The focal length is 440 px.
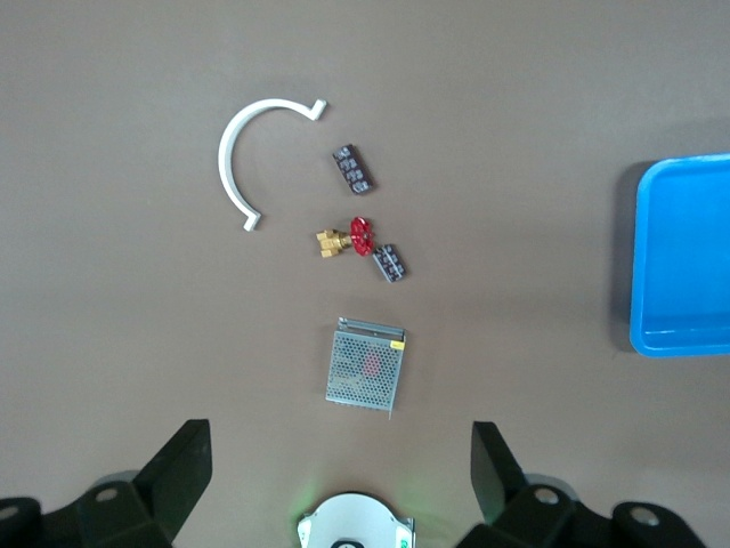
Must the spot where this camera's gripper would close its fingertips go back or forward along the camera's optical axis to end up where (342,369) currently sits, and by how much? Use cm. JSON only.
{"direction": "forward", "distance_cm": 46.7}

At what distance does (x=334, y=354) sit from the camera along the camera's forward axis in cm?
62.6

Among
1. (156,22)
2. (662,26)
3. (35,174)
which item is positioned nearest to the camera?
(662,26)

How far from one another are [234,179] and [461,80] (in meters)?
0.329

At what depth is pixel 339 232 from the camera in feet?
2.033

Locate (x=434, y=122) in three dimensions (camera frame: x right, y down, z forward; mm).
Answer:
(85, -203, 574)

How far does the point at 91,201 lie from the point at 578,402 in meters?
0.774

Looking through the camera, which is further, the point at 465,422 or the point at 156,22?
the point at 465,422

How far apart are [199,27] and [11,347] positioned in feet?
1.897

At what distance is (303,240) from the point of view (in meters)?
0.626

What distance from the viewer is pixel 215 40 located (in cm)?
56.9

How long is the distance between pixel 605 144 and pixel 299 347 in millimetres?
504

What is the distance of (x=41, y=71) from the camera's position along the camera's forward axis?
0.595 metres

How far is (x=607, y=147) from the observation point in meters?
0.565

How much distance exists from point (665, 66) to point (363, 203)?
1.341 feet

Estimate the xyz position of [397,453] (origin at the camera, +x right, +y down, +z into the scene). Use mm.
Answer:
(46, 278, 701)

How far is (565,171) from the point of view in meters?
0.576

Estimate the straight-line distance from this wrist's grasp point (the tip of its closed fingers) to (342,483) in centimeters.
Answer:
62.1

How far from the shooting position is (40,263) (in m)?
0.665

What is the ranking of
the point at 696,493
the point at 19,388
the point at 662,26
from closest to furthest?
the point at 662,26, the point at 696,493, the point at 19,388

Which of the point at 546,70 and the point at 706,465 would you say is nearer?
the point at 546,70

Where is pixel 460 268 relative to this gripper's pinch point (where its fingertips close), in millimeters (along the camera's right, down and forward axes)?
(138, -76, 455)

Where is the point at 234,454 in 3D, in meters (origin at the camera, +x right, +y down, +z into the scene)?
(-0.221, 0.290, 0.724)

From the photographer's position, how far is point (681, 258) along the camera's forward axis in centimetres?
59.1

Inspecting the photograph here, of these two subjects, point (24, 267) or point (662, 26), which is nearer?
point (662, 26)

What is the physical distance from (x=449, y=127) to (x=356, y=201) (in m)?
0.156

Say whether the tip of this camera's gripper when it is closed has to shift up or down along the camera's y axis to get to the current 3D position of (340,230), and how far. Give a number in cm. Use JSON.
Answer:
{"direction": "up", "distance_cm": 13.0}
